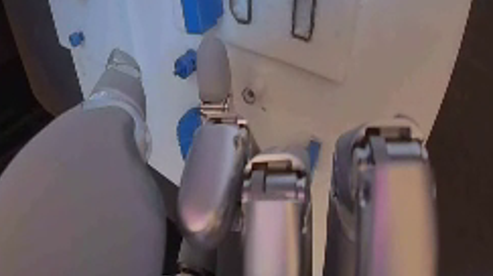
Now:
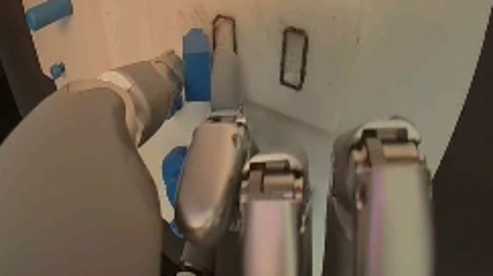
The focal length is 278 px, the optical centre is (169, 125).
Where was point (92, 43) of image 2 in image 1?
[112, 9]
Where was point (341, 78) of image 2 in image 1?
[347, 29]
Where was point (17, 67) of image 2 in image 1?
[31, 43]
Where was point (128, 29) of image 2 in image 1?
out of view
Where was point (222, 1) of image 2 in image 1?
out of view
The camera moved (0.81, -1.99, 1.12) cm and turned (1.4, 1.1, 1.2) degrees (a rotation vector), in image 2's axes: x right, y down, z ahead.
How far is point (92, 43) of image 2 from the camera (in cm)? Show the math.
Same point in image 1: (112, 9)
Lens distortion: too large to triangulate
Depth ≈ 22.4 cm
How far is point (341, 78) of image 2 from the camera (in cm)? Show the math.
Same point in image 1: (347, 29)
Lens distortion: too large to triangulate
Depth ≈ 10.9 cm
